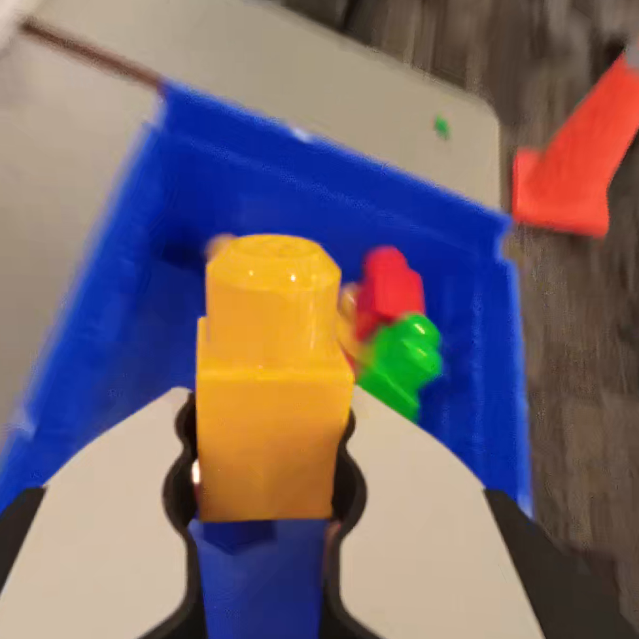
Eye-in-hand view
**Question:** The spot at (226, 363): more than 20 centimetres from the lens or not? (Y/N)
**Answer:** N

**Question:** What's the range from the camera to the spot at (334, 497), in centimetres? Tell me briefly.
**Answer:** The depth of the spot at (334, 497) is 10.4 centimetres.

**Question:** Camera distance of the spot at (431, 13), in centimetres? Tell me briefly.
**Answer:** The spot at (431, 13) lies at roughly 240.3 centimetres from the camera.

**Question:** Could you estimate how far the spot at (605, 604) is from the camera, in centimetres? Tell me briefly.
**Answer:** The depth of the spot at (605, 604) is 7.0 centimetres.

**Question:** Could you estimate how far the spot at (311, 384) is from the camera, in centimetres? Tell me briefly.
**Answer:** The distance between the lens and the spot at (311, 384) is 10.3 centimetres.

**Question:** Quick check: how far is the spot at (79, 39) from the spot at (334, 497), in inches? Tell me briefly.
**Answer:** The distance separating the spot at (79, 39) and the spot at (334, 497) is roughly 18.5 inches.

